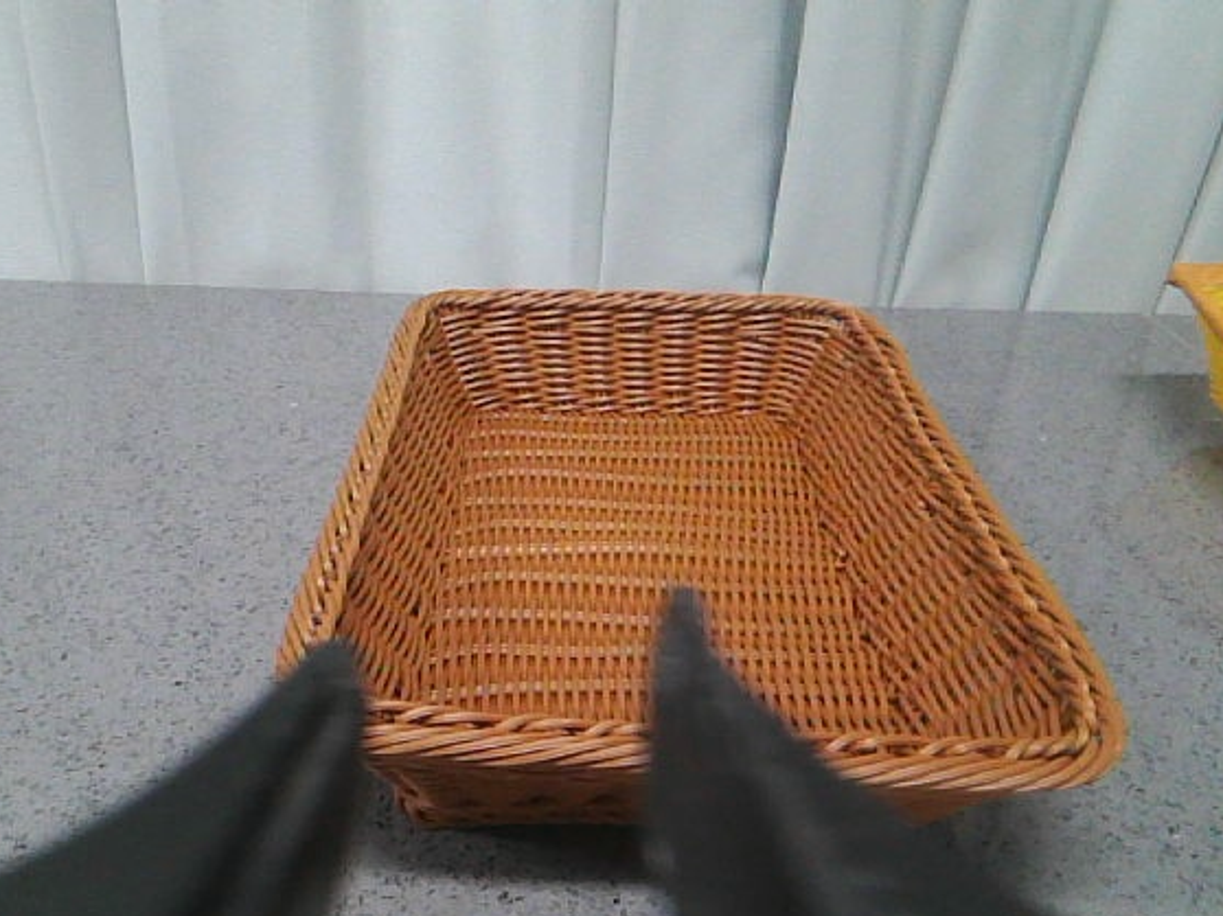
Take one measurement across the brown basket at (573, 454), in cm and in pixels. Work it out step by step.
Real size ≈ 24.3 cm
Edges: (312, 557), (1029, 557)
Size in the image = 1029 - 312 = 717 px
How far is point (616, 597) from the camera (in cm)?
43.9
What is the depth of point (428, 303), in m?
0.56
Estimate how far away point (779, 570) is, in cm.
45.8
